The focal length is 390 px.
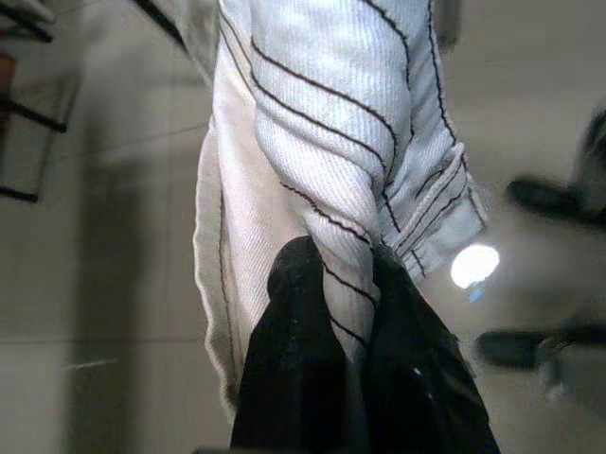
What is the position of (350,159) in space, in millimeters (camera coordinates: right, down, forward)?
(8, -12, 64)

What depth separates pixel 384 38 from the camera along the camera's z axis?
0.066m

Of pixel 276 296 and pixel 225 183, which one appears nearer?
pixel 276 296

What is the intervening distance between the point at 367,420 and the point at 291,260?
0.030 metres

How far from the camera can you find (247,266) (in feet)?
0.339

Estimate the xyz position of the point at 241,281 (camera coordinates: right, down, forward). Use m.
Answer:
(-0.017, 0.013, 0.103)

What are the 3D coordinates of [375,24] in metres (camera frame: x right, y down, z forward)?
(0.012, -0.036, 0.065)

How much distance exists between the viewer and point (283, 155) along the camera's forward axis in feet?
0.228

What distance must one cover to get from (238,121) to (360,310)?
0.268 ft

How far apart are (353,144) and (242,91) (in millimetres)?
76

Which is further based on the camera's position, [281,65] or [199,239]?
[199,239]

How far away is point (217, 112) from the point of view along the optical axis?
12.6 centimetres

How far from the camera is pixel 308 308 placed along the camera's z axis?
62 millimetres

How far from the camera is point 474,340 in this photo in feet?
2.507

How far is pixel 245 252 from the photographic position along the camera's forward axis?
104mm

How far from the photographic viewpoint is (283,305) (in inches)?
2.50

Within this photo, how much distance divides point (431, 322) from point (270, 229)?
0.053 metres

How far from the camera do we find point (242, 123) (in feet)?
0.395

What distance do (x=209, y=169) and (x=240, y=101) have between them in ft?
0.081
